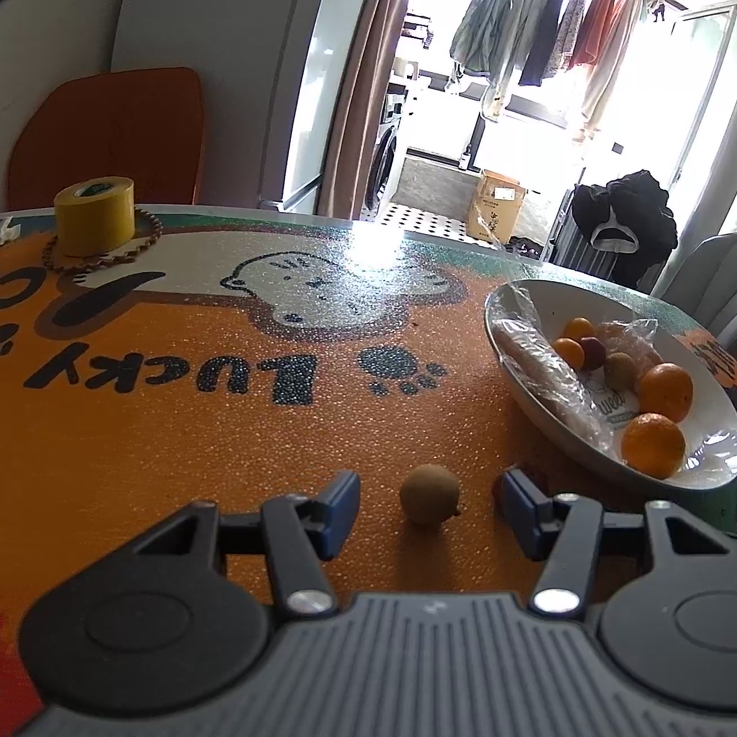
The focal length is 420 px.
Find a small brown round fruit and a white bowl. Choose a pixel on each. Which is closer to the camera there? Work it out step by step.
Small brown round fruit: pixel (431, 490), depth ≈ 16.4 cm
White bowl: pixel (714, 436), depth ≈ 24.5 cm
Comparison: 16.4 < 24.5
Closer: small brown round fruit
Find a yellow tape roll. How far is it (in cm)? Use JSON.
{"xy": [93, 213], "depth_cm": 24.0}
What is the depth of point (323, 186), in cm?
107.3
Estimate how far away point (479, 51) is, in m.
1.66
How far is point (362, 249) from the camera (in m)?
0.37
